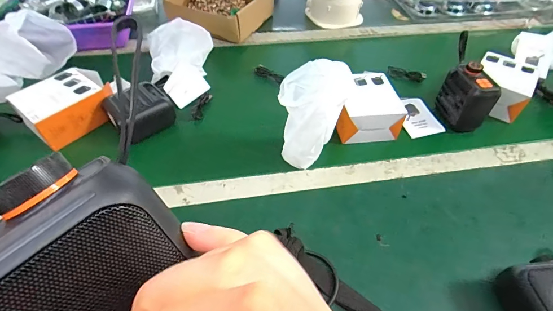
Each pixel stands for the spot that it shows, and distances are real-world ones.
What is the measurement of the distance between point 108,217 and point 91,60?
0.82 m

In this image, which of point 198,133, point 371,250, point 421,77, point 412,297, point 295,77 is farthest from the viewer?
point 421,77

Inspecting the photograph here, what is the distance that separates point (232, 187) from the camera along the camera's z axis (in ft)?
1.51

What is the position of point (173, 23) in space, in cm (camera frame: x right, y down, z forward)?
(-21.7, -27.8, 66.3)

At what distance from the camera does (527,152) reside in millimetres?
519

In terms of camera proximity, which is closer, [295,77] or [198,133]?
[295,77]

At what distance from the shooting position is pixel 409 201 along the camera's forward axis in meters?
0.45

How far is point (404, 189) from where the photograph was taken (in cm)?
46.7

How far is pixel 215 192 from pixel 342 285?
0.21 meters

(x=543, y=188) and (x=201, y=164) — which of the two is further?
(x=201, y=164)

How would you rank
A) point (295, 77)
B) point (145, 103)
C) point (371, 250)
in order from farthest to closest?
point (145, 103)
point (295, 77)
point (371, 250)

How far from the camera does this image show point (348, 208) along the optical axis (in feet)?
1.45

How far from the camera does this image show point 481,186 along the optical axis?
47.6 cm

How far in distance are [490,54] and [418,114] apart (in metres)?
0.20

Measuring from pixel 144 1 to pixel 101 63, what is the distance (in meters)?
0.20

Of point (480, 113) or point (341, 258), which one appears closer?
point (341, 258)

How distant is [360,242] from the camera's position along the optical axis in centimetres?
40.9

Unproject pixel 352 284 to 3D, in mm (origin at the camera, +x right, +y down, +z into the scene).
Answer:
(91, 155, 378)

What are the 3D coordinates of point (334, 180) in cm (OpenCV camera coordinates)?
(8.7, 3.8, 47.2)

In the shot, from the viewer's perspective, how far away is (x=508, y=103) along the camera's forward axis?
55.7 centimetres

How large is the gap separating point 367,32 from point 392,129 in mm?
380

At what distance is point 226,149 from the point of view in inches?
24.32

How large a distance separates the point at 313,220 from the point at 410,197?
0.490 feet
